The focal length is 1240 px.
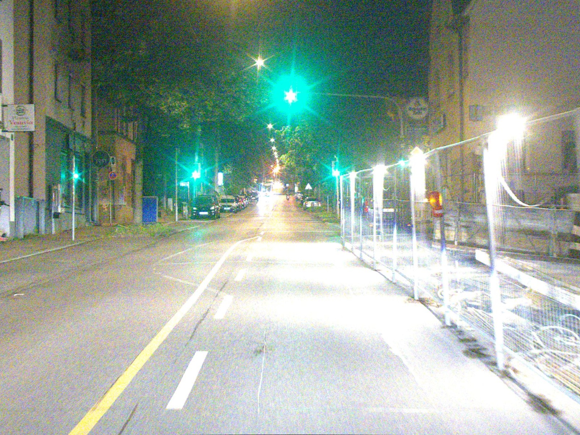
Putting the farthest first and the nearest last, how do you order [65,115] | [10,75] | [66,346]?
[65,115], [10,75], [66,346]

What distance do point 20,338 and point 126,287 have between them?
6712mm

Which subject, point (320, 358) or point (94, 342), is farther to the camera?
point (94, 342)

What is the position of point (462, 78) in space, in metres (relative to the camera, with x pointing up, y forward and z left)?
(5.34, 48.23, -6.69)

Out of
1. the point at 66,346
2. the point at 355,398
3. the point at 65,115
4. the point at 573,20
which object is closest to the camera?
the point at 355,398

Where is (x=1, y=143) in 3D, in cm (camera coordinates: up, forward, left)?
(212, 3603, 839)

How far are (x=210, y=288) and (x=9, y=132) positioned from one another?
62.2 ft

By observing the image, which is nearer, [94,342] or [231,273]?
[94,342]

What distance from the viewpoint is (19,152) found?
126 ft

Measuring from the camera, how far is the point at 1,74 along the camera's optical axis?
119 feet

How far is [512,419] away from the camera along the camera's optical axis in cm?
860

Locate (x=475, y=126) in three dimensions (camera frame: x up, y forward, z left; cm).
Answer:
(322, 4424, -659)

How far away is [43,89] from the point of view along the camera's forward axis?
4438 cm

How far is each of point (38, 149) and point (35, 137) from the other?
0.45m

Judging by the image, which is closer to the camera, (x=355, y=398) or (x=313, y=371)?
(x=355, y=398)

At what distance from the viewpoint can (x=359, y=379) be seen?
10.3 meters

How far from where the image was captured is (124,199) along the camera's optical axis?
67.3 meters

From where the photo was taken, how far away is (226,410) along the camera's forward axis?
8.73 metres

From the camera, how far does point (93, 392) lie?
31.7ft

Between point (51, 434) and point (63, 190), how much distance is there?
3704cm

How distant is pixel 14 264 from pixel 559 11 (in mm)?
23248

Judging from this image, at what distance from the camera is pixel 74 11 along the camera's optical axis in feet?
157

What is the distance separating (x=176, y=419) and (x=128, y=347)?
13.3 ft
